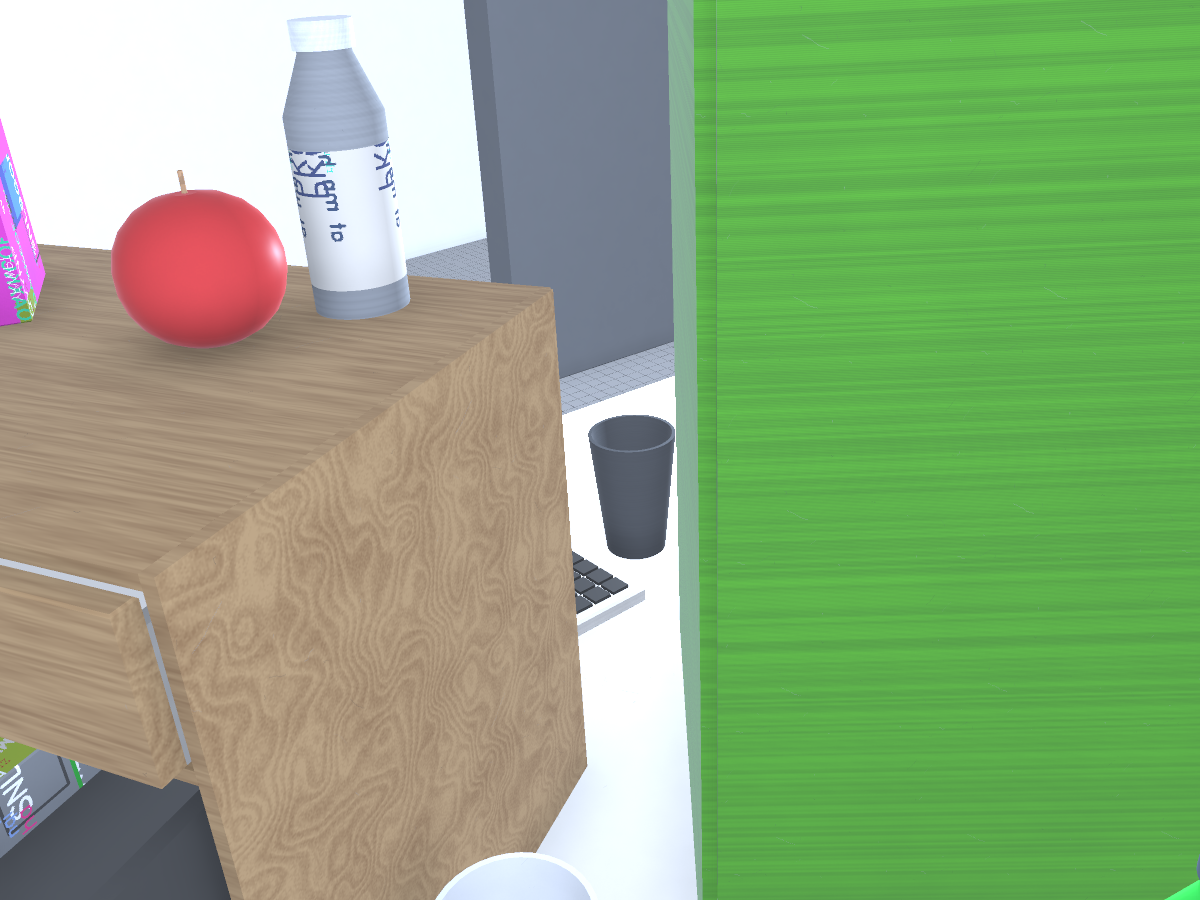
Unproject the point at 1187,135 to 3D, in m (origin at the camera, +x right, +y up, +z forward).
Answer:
(0.198, 0.106, 0.361)

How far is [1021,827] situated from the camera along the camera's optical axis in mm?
503

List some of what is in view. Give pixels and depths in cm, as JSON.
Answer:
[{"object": "bottle", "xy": [343, 175], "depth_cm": 51.0}]

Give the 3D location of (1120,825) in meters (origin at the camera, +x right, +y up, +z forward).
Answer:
(0.242, -0.175, 0.501)

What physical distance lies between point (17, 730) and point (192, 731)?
0.245ft

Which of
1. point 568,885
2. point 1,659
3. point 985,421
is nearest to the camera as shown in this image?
point 1,659

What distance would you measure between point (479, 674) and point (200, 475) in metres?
0.206

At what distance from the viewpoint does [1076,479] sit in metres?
0.420

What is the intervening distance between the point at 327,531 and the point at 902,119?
0.839 feet

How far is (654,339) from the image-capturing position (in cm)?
317.2

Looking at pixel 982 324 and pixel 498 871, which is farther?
pixel 498 871

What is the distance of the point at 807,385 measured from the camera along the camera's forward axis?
406 millimetres

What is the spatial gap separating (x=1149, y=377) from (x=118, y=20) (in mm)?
3505

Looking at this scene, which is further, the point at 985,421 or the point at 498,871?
the point at 498,871

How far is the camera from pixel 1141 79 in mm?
354

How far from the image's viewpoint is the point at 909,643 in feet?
1.501

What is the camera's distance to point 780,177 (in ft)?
1.218

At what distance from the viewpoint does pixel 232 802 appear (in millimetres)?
381
